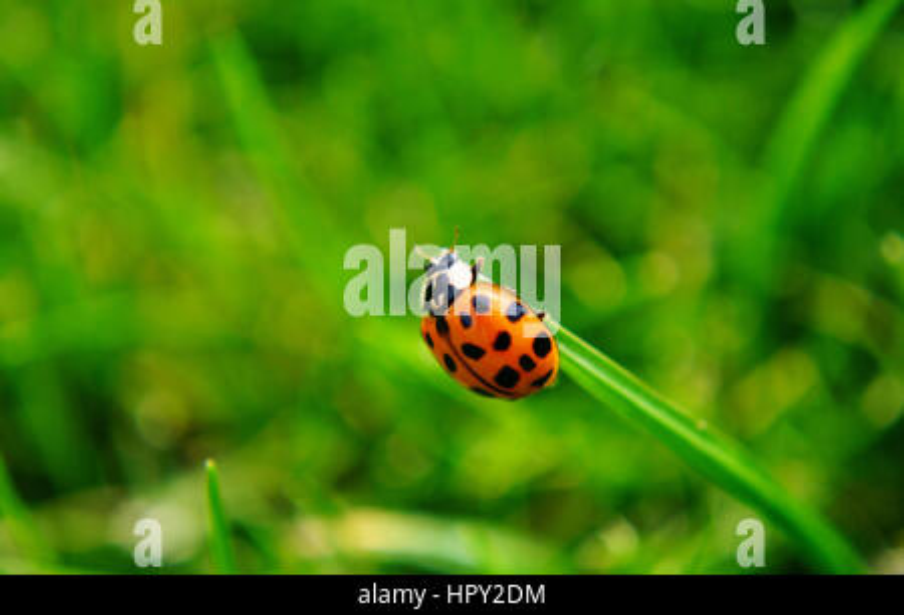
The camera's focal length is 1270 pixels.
Checking: how far is the blurred grass blade located at [706, 453] from my camera right now?
5.1 cm
